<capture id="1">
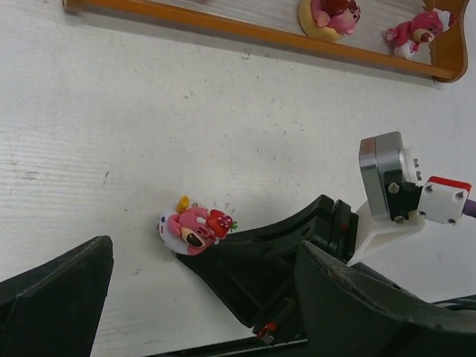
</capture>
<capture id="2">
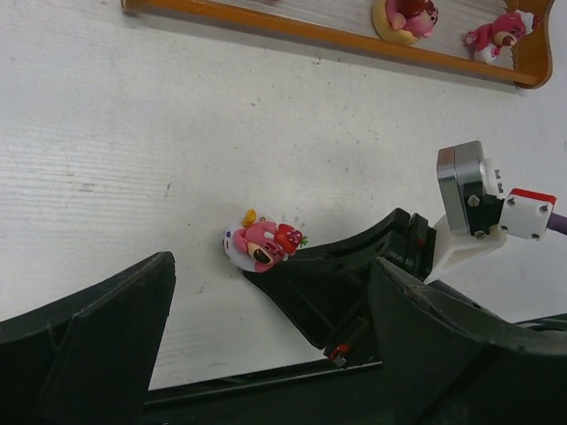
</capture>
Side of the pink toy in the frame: right.
